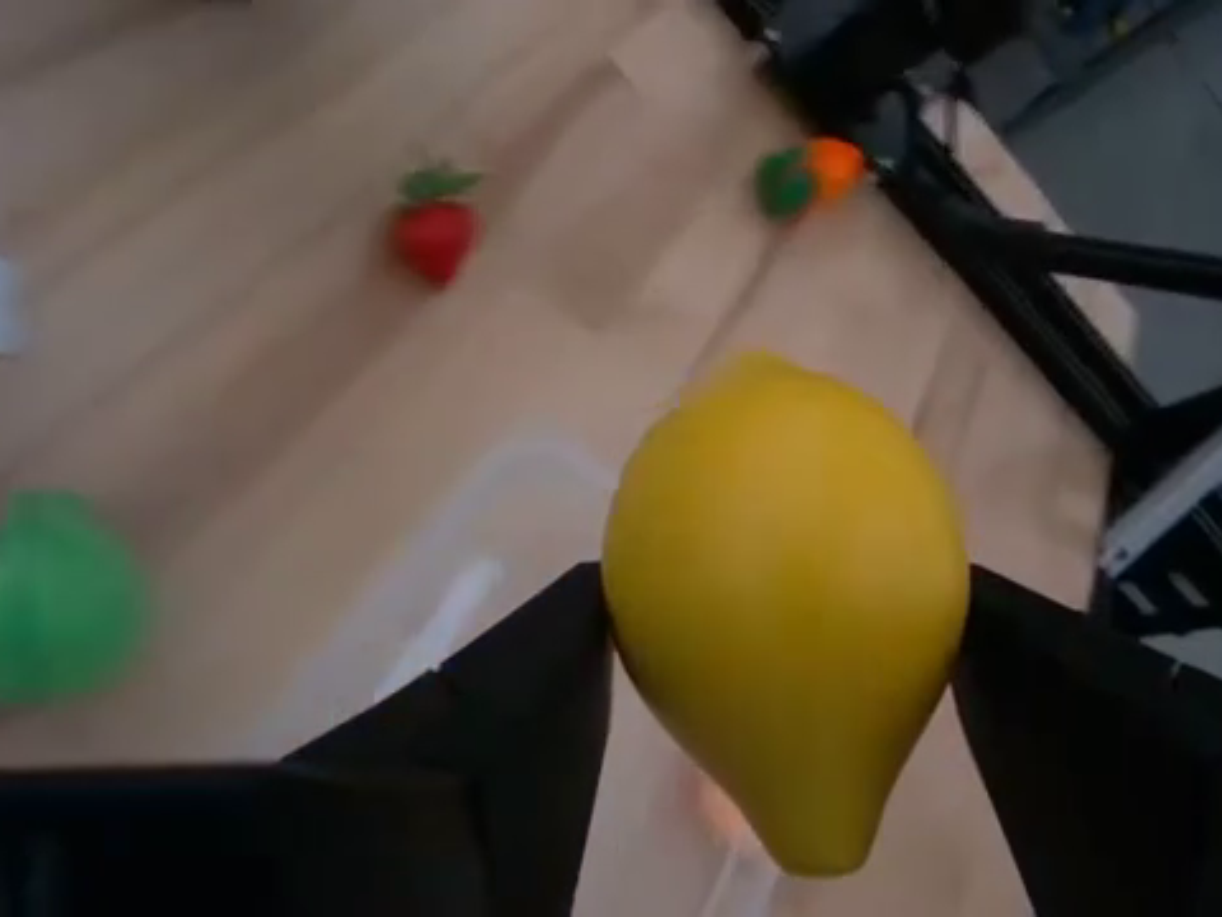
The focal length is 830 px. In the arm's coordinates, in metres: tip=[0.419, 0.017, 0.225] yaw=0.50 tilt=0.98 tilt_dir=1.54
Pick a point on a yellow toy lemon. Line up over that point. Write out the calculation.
Yellow toy lemon: at (780, 599)
Spot straight below the gripper: (781, 609)
Offset right in the picture ≈ -0.017 m
Offset up in the picture ≈ -0.007 m
Picture right, in the arm's axes = (cos(yaw), sin(yaw)) = (cos(0.50), sin(0.50)) = (0.878, 0.479)
Picture up, in the arm's axes = (-sin(yaw), cos(yaw)) = (-0.479, 0.878)
Move = offset right * picture right + offset up * picture up = -0.017 * (0.878, 0.479) + (-0.007) * (-0.479, 0.878) = (-0.012, -0.014) m
Target = tip + move = (0.419, 0.017) + (-0.012, -0.014) = (0.407, 0.003) m
Length of the move = sqrt((-0.012)^2 + (-0.014)^2) = 0.018 m
Lined up to begin with (within 0.02 m)? 0.018 < 0.02, so yes
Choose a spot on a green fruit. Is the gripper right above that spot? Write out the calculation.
Green fruit: at (26, 599)
Spot straight below the gripper: (781, 609)
Offset right in the picture ≈ -0.090 m
Offset up in the picture ≈ 0.030 m
Picture right, in the arm's axes = (cos(yaw), sin(yaw)) = (cos(0.50), sin(0.50)) = (0.878, 0.479)
Picture up, in the arm's axes = (-sin(yaw), cos(yaw)) = (-0.479, 0.878)
Move = offset right * picture right + offset up * picture up = -0.090 * (0.878, 0.479) + 0.030 * (-0.479, 0.878) = (-0.093, -0.017) m
Target = tip + move = (0.419, 0.017) + (-0.093, -0.017) = (0.326, 0.000) m
Length of the move = sqrt((-0.093)^2 + (-0.017)^2) = 0.095 m
Lined up (within 0.02 m)? 0.095 >= 0.02, so no
